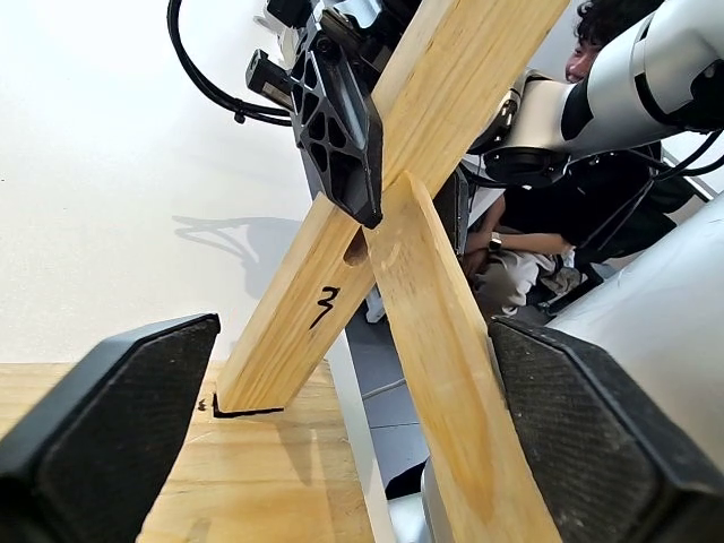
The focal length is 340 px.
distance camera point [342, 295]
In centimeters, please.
~15.7 centimeters
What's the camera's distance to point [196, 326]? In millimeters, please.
~88 millimeters
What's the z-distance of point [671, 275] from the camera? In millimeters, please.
~180 millimeters
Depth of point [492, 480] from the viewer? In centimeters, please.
~8.6 centimeters
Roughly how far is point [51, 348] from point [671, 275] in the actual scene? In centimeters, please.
~31.9 centimeters
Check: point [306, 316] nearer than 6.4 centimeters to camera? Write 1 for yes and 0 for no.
0
